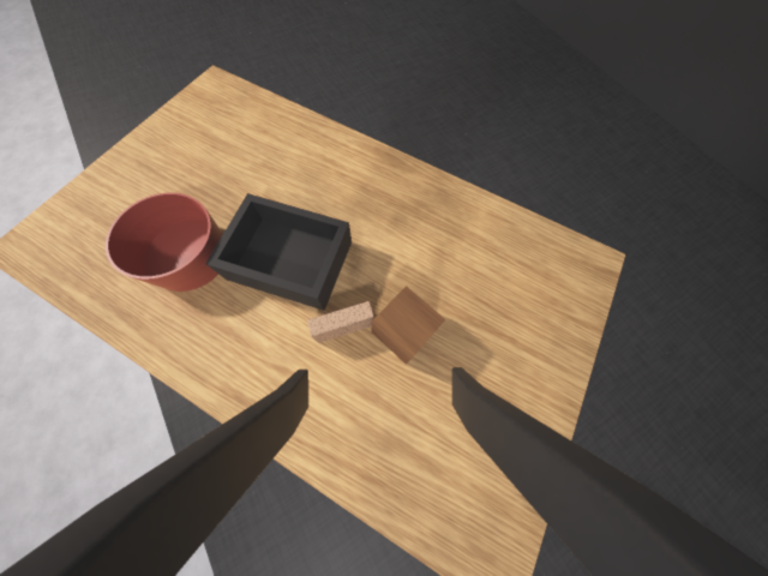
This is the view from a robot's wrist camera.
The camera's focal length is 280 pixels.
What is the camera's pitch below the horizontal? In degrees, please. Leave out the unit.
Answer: 69
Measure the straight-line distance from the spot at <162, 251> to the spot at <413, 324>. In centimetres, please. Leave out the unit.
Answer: 27
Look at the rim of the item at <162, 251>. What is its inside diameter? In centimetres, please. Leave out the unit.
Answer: 9
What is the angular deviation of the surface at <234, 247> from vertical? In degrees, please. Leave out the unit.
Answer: 0
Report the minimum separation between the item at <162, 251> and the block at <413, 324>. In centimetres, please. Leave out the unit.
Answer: 17
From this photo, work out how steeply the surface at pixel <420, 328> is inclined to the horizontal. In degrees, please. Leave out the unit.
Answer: 0
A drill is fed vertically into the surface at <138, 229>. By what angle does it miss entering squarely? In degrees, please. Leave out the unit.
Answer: 84
